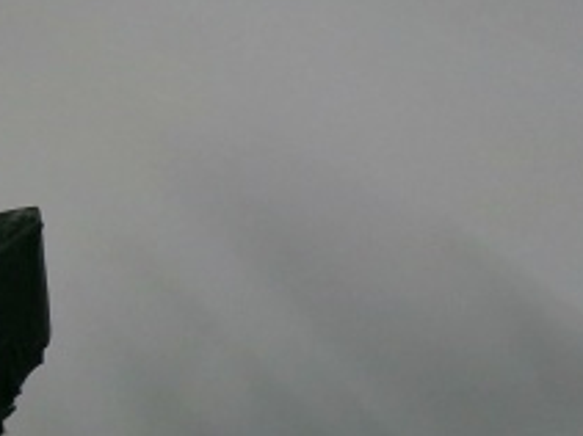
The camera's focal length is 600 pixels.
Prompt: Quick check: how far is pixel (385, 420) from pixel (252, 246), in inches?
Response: 2.3 inches

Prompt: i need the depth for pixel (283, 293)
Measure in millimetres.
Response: 161 millimetres

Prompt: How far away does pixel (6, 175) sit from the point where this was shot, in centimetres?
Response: 18.5 centimetres

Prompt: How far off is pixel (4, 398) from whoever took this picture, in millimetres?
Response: 80 millimetres

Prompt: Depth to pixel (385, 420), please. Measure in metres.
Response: 0.141 metres

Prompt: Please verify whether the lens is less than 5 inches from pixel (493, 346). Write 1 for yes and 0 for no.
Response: 0

